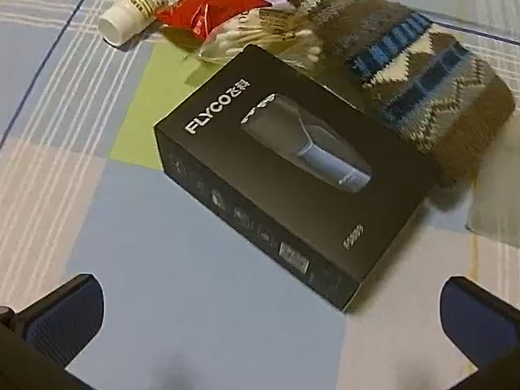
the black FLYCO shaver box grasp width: 0.085 metres
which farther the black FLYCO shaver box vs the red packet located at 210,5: the red packet
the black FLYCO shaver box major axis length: 0.124 metres
